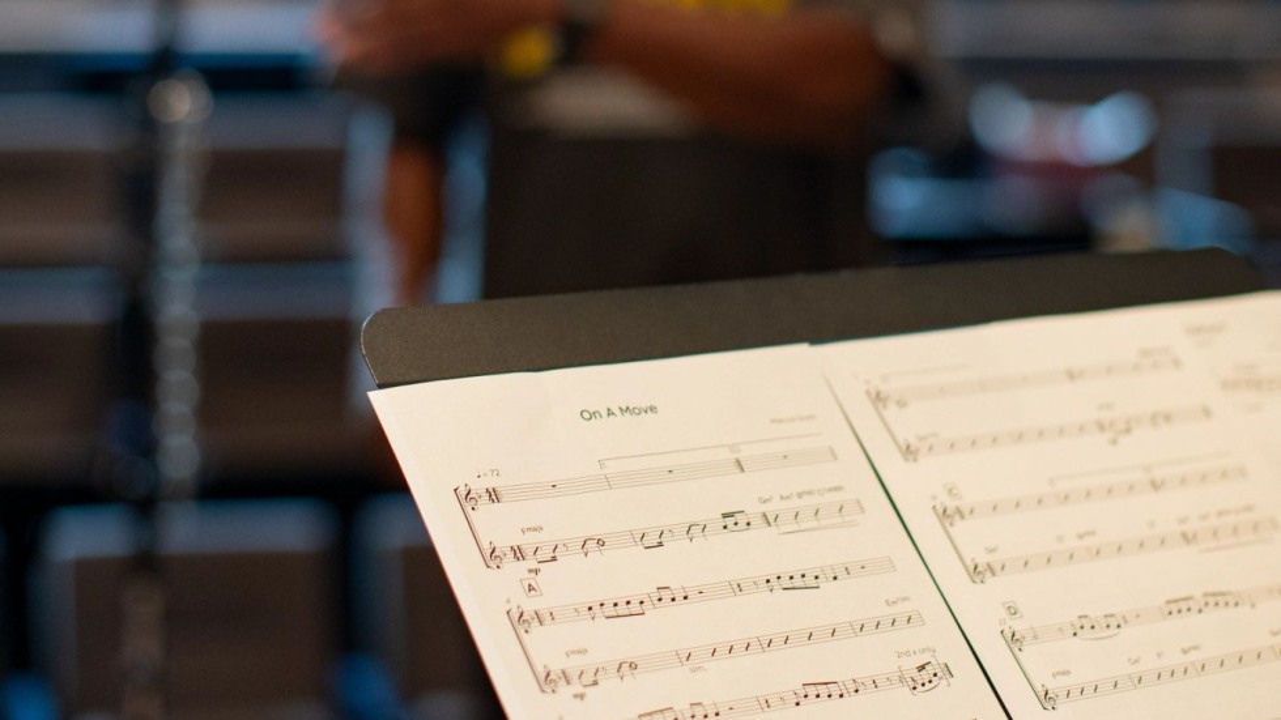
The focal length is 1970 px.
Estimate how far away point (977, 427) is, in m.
0.925
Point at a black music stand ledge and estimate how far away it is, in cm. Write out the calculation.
Position in the image: (773, 309)
Opposite edges: (367, 348), (1250, 269)
Size in the image = √((1250 - 367)² + (348 - 269)²) = 887 px
Actual size ≈ 42.0 cm
Depth = focal length × actual size / size in the image = 1970 × 42.0 / 887 = 93.3 cm
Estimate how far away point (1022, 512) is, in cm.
90.8
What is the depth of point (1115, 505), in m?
0.922
